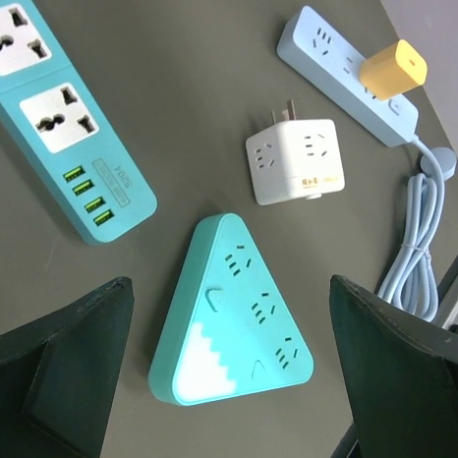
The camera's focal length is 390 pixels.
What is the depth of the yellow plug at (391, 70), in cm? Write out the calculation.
Real size ≈ 4.3 cm
Edges: (381, 51), (404, 92)
Size in the image = √((404 - 381)² + (92 - 51)²) = 47 px
Distance from the camera = focal length · real size / size in the image = 390 · 4.3 / 47 = 35.7 cm
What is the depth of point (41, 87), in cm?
22.3
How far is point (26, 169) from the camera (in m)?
0.243
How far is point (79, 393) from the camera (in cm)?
9.8
